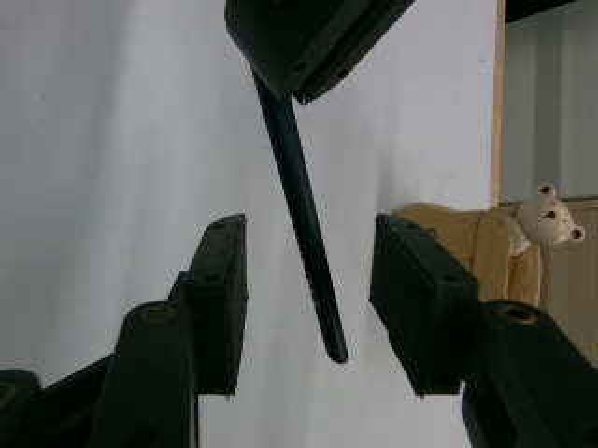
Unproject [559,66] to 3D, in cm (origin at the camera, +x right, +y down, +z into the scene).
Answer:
(86.7, -52.7, 139.6)

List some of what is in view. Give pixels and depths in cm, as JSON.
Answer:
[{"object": "little bear", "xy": [546, 215], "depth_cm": 21.7}, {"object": "pencil", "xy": [305, 243], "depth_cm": 9.9}]

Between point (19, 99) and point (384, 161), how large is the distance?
21.8 cm

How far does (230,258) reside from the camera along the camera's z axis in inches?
3.17

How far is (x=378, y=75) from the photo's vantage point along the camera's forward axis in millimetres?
284

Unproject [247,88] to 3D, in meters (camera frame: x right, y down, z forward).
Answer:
(-0.025, -0.065, 0.194)

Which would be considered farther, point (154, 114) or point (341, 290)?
point (341, 290)

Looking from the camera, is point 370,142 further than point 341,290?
Yes

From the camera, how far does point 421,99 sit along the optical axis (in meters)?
0.331

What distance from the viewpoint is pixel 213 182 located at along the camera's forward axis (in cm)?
17.6

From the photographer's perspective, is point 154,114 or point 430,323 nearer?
point 430,323

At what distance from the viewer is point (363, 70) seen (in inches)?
10.61

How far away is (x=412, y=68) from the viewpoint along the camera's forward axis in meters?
0.323

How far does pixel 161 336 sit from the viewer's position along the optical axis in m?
0.062

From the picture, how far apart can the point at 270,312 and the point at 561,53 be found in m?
1.619

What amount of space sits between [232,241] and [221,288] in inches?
0.70

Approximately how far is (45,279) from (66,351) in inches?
0.98

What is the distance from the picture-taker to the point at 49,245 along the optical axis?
0.126 meters
